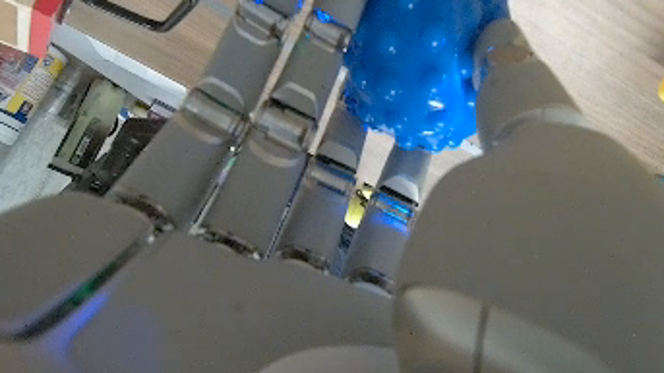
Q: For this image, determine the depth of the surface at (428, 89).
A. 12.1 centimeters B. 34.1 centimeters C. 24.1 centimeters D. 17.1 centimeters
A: A.
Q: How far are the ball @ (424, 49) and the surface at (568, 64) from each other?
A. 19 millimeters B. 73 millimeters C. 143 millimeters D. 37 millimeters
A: C.
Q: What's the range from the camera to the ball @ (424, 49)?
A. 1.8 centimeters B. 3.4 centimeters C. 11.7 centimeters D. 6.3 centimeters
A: C.
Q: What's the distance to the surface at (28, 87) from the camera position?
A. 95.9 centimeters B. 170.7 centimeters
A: A.
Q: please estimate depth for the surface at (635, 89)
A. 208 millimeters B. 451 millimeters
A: A.
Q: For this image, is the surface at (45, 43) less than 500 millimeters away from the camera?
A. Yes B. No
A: A.
